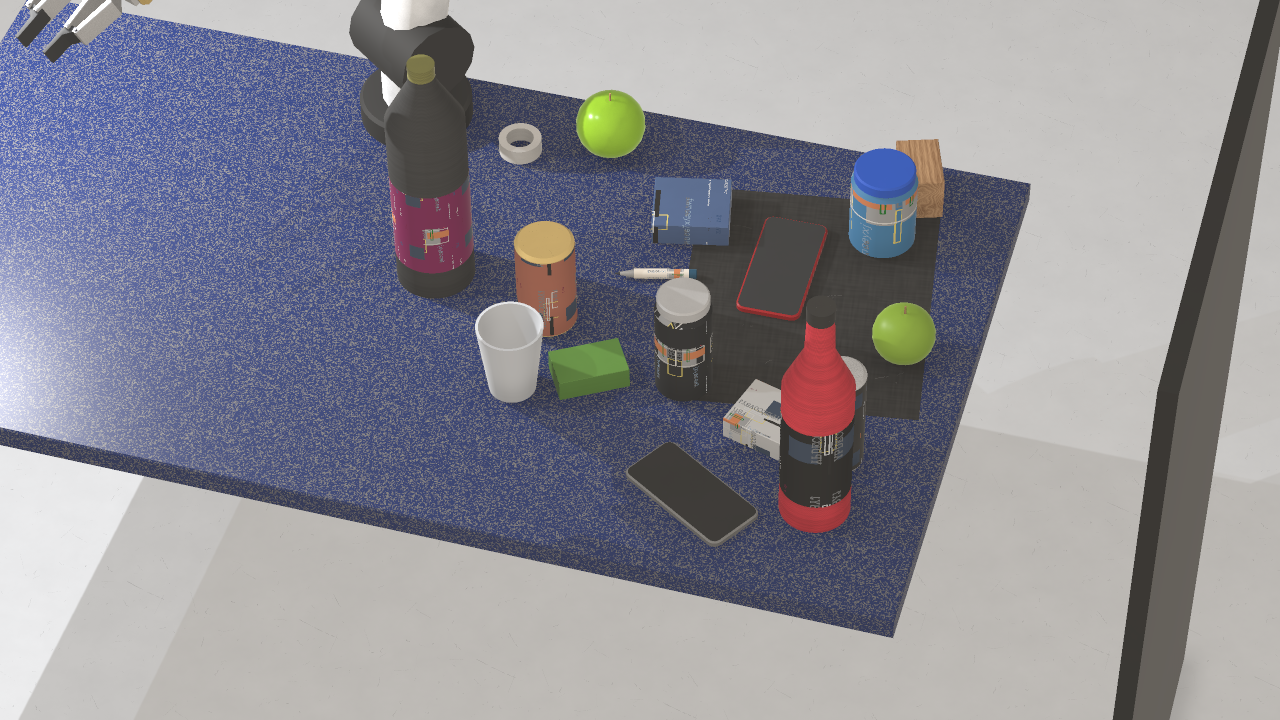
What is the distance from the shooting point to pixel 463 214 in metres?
3.912

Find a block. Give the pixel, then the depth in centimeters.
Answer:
[589, 368], 386.7 centimeters

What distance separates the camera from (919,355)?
3.869 meters

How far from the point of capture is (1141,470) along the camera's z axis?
191.08 inches

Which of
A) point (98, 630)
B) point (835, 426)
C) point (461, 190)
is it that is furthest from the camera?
point (98, 630)

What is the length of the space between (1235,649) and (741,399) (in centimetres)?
109.9

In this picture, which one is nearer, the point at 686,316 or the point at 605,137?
the point at 686,316

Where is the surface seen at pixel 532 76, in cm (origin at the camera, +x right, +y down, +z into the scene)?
(-16.3, -43.1, 541.8)

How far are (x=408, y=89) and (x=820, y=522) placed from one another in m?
0.636

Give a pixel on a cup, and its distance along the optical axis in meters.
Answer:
(510, 349), 3.796 meters

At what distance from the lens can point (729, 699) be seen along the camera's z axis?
4592 millimetres

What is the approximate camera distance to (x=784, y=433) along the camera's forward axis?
3.656m

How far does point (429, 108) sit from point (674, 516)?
50.7 centimetres

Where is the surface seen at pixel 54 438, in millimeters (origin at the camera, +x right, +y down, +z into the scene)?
(-631, 85, 3842)

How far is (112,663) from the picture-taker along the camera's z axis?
15.243 feet

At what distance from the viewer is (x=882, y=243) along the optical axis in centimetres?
398.9

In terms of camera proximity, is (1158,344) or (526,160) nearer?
(526,160)

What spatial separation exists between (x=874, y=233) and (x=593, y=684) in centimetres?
90.4

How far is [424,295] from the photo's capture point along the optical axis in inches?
156.62
